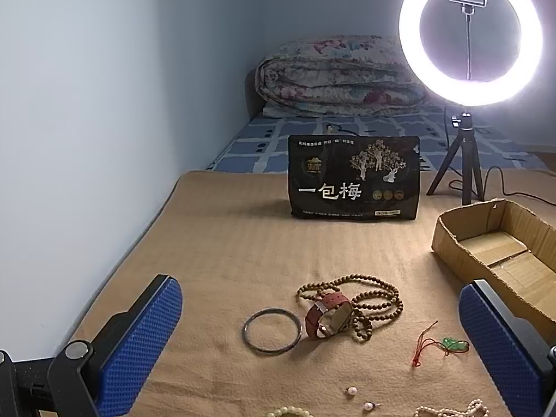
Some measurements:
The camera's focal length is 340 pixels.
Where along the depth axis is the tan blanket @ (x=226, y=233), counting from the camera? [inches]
Somewhere near 22.5in.
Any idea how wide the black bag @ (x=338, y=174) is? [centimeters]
About 14.8cm, judging by the image.
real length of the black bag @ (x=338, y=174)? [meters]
0.233m, roughly.
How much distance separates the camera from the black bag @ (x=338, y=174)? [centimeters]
That's 59.6cm.
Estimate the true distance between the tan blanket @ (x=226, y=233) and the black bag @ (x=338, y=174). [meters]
Just about 0.223m.
